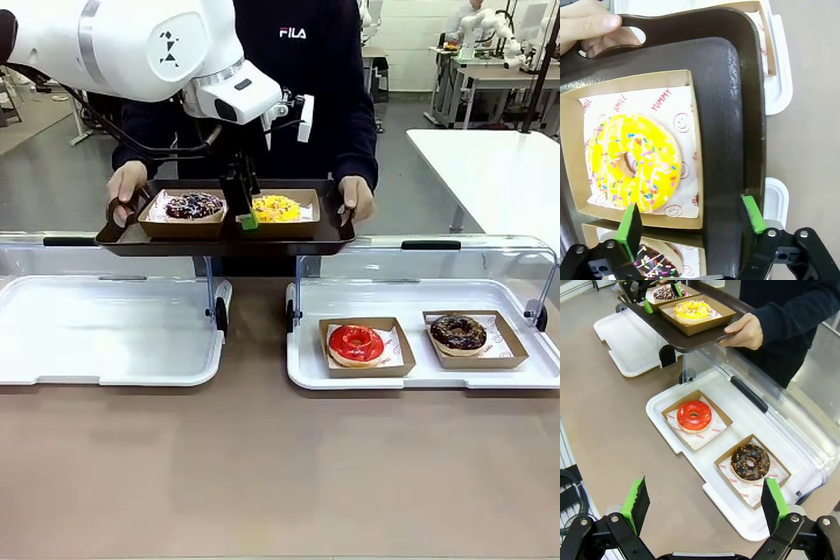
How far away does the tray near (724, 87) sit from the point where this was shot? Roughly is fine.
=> 18 centimetres.
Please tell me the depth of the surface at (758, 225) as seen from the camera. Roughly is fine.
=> 11 centimetres.
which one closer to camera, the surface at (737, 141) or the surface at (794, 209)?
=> The surface at (737, 141).
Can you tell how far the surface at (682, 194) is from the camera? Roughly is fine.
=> 18 centimetres.
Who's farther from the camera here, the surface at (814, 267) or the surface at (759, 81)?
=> The surface at (759, 81).
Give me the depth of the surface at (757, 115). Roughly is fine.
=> 15 centimetres.
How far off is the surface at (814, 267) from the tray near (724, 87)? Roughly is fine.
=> 15 centimetres.
